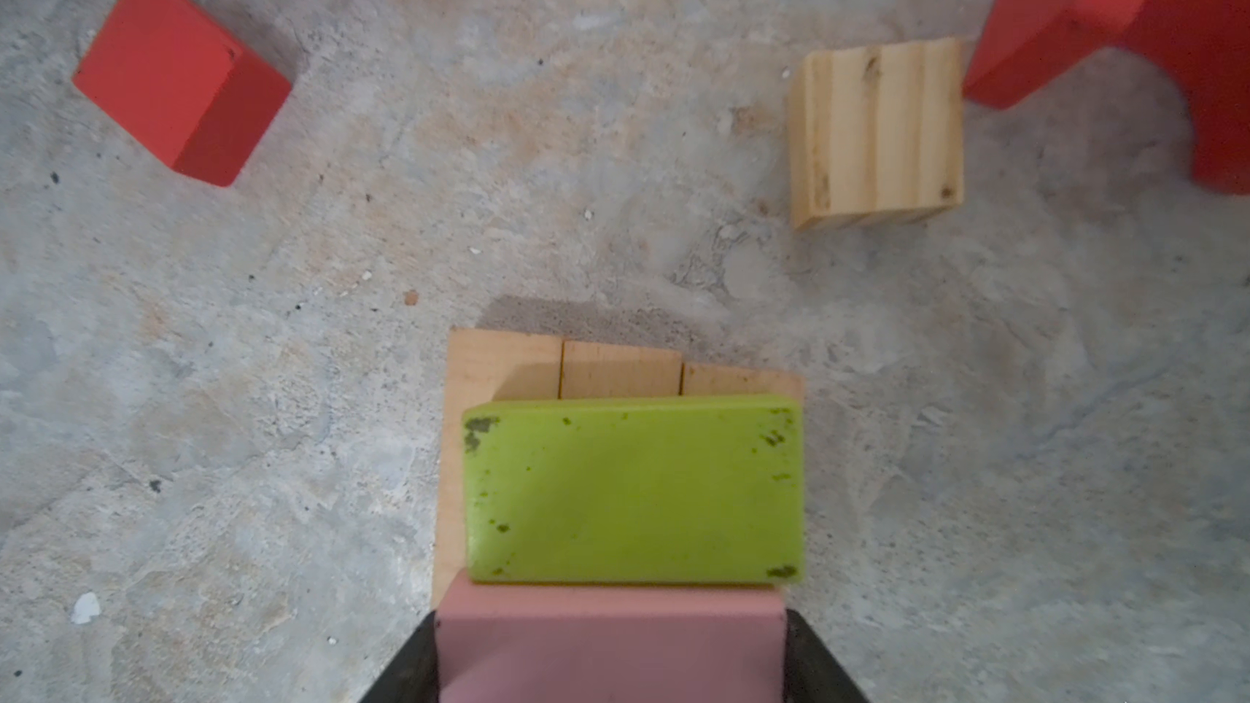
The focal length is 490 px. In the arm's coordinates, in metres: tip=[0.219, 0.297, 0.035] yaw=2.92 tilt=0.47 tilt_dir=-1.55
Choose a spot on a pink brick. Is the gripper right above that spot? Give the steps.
Pink brick: at (611, 690)
Going straight down, the gripper lands at: (609, 640)
Offset right in the picture ≈ 0.002 m
Offset up in the picture ≈ -0.004 m
Picture right, in the arm's axes = (cos(yaw), sin(yaw)) = (cos(2.92), sin(2.92)) = (-0.976, 0.220)
Picture up, in the arm's axes = (-sin(yaw), cos(yaw)) = (-0.220, -0.976)
Move = offset right · picture right + offset up · picture up = 0.002 · (-0.976, 0.220) + (-0.004) · (-0.220, -0.976) = (-0.001, 0.004) m
Target = tip + move = (0.219, 0.297) + (-0.001, 0.004) = (0.218, 0.301) m
Length of the move = √((-0.001)² + 0.004²) = 0.004 m
Lined up (within 0.02 m)? 0.004 < 0.02, so yes
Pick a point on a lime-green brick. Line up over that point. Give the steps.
Lime-green brick: at (633, 490)
Going straight down, the gripper lands at: (609, 640)
Offset right in the picture ≈ 0.005 m
Offset up in the picture ≈ 0.029 m
Picture right, in the arm's axes = (cos(yaw), sin(yaw)) = (cos(2.92), sin(2.92)) = (-0.976, 0.220)
Picture up, in the arm's axes = (-sin(yaw), cos(yaw)) = (-0.220, -0.976)
Move = offset right · picture right + offset up · picture up = 0.005 · (-0.976, 0.220) + 0.029 · (-0.220, -0.976) = (-0.011, -0.027) m
Target = tip + move = (0.219, 0.297) + (-0.011, -0.027) = (0.208, 0.270) m
Length of the move = √((-0.011)² + (-0.027)²) = 0.029 m
Lined up before moving (within 0.02 m)? 0.029 ≥ 0.02, so no
